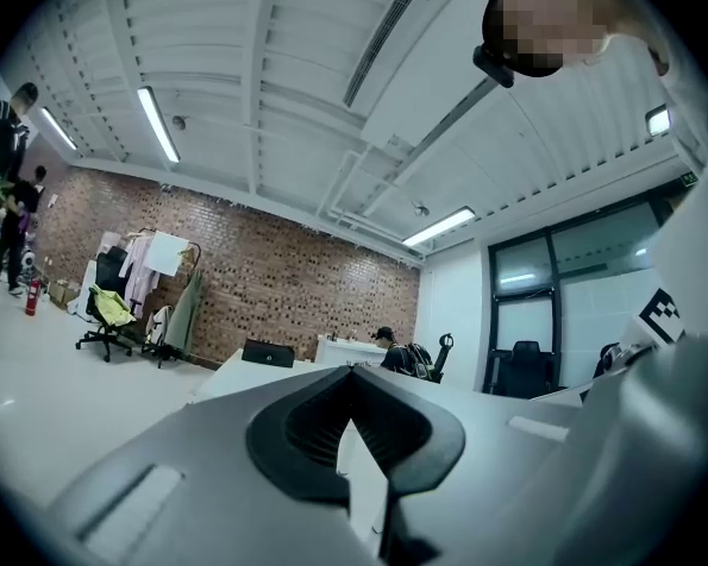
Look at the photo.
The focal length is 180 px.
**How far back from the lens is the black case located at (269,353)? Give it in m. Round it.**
~0.74 metres

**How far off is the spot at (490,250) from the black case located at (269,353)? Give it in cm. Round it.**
~335 centimetres

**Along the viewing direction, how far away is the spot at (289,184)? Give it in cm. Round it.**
~250 centimetres

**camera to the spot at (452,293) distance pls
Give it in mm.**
~2802 millimetres

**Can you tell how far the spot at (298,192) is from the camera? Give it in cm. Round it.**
~265 centimetres

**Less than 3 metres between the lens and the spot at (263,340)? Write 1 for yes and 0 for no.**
1

